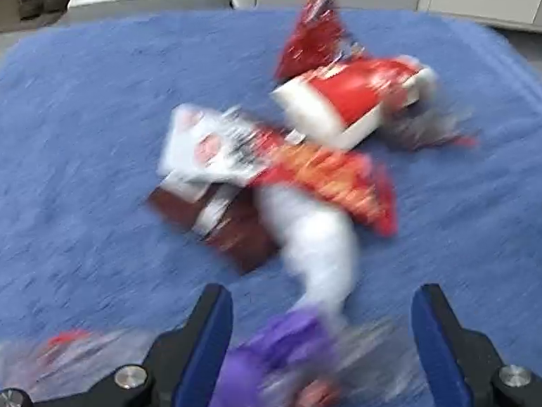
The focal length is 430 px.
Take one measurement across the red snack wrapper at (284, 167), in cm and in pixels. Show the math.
True size ≈ 14.6 cm
Opposite edges: (168, 134), (394, 198)
Apparent size = √((394 - 168)² + (198 - 134)²) = 235 px
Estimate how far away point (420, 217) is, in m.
0.276
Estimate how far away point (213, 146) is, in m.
0.232
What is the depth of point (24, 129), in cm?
27.9
